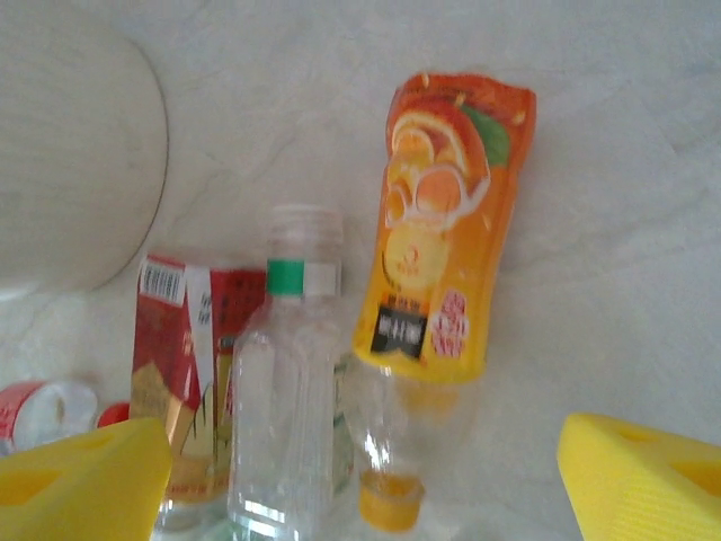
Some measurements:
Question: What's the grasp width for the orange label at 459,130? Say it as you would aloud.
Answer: Five centimetres.

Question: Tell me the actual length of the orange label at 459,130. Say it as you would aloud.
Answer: Twelve centimetres.

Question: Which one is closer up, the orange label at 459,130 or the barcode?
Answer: The orange label.

